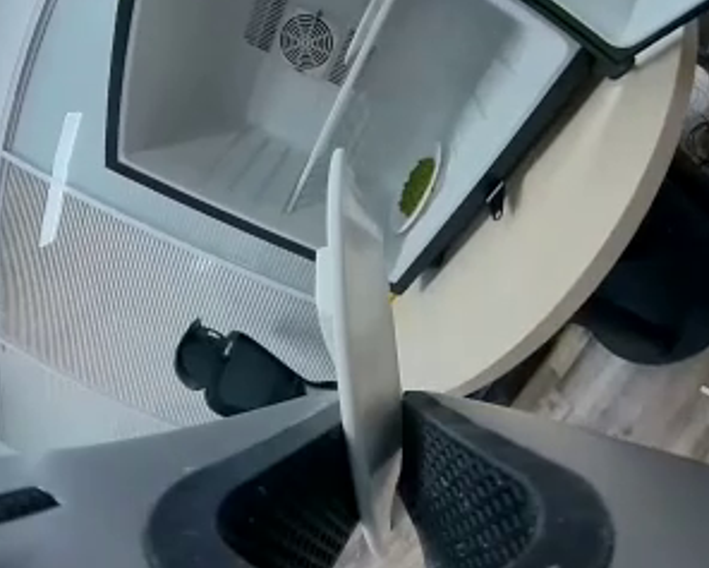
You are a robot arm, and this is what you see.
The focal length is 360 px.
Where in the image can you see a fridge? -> (298, 82)
